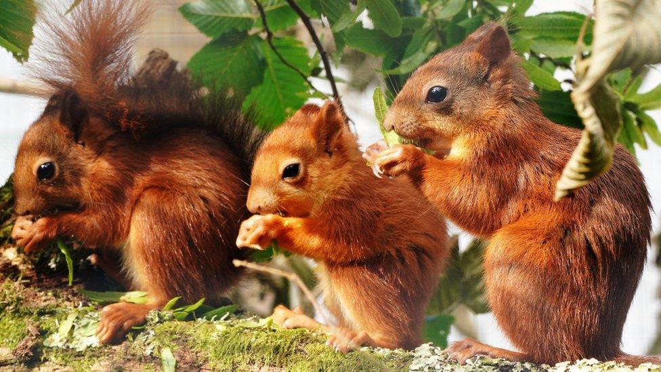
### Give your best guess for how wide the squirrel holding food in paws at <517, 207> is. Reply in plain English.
The squirrel holding food in paws at <517, 207> is approximately 6.9 centimeters in width.

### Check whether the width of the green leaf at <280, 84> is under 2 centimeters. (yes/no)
no

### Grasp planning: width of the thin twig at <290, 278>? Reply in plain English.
The thin twig at <290, 278> measures 0.4 centimeters across.

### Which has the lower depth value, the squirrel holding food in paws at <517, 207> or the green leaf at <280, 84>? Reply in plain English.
Between the squirrel holding food in paws at <517, 207> and the green leaf at <280, 84>, the one more in the foreground is the squirrel holding food in paws.

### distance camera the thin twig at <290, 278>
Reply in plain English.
The range from the camera to the thin twig at <290, 278> is 42.8 centimeters.

